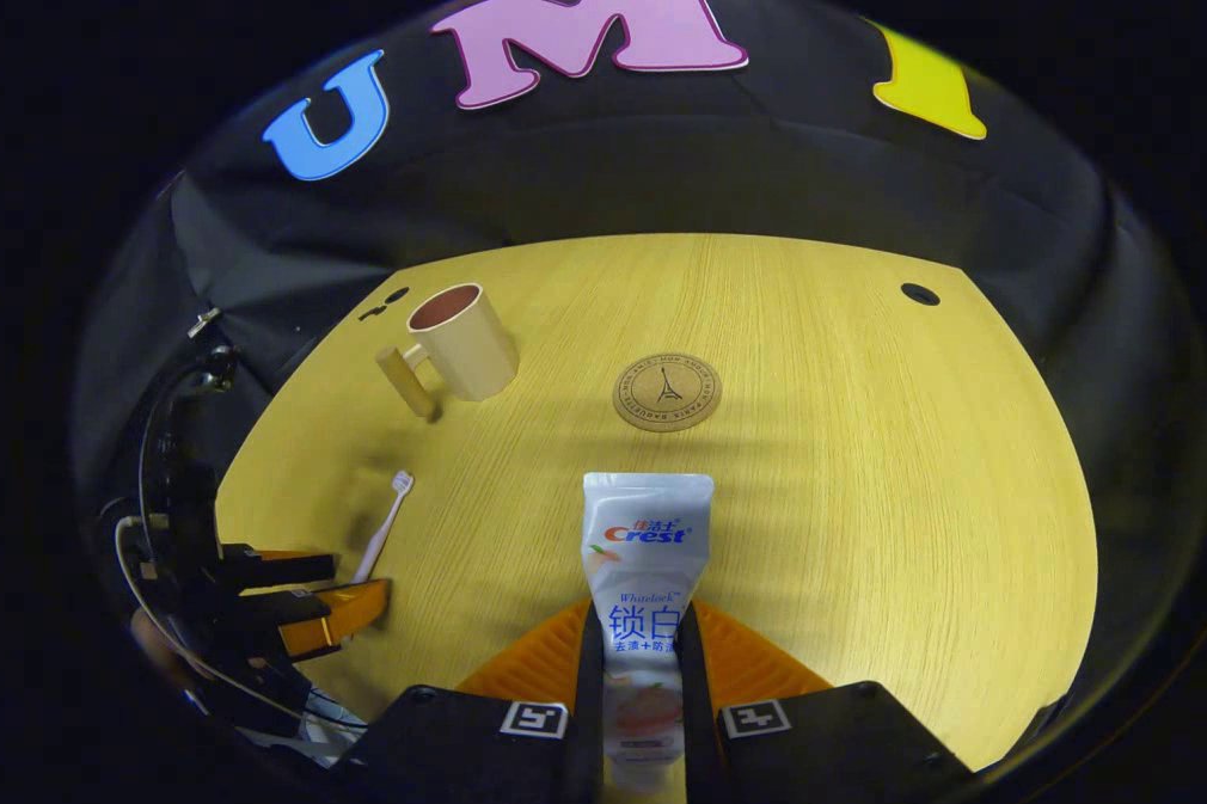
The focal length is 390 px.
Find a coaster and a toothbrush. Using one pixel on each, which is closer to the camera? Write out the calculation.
Coaster: at (669, 384), depth ≈ 34.7 cm
Toothbrush: at (404, 479), depth ≈ 30.8 cm
Compare the depths: 30.8 < 34.7
Answer: toothbrush
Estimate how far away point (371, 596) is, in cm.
22.2
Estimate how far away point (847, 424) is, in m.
0.287
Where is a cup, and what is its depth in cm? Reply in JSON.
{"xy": [452, 324], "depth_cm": 29.0}
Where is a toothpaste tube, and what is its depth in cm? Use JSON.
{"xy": [643, 605], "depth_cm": 12.1}
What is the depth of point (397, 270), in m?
0.644
